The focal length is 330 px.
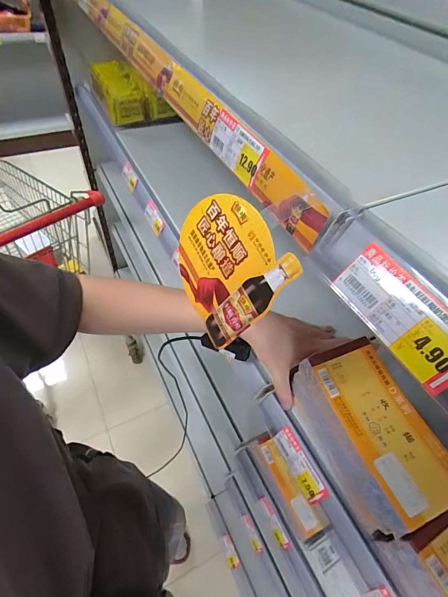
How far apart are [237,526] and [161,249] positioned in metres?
1.001

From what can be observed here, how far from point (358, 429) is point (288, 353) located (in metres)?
0.119

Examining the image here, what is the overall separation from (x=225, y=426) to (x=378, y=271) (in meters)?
0.865

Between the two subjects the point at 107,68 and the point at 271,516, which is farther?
the point at 107,68

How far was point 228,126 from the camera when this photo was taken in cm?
29.8

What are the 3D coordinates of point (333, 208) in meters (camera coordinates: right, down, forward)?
(0.074, -0.061, 0.221)

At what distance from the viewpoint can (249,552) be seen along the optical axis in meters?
1.021

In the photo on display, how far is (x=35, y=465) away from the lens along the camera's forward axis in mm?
270

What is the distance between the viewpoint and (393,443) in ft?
1.059

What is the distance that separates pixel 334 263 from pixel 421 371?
8.6cm

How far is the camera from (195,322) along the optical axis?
0.416 meters

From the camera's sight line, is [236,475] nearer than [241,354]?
No

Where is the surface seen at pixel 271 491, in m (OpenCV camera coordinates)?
(0.089, 0.361, 0.612)

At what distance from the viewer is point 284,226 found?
0.263 metres

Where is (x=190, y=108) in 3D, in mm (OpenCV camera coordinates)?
(-35, -202, 347)

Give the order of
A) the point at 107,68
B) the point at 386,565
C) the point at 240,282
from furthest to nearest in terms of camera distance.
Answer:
the point at 107,68 → the point at 386,565 → the point at 240,282

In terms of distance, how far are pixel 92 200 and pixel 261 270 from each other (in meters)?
0.866

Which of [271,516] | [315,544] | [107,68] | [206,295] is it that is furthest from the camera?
[107,68]

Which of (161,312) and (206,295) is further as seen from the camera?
(161,312)

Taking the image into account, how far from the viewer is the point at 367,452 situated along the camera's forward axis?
0.319 meters

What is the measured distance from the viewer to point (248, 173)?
287mm

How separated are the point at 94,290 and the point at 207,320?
0.202 metres

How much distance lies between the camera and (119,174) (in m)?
1.320
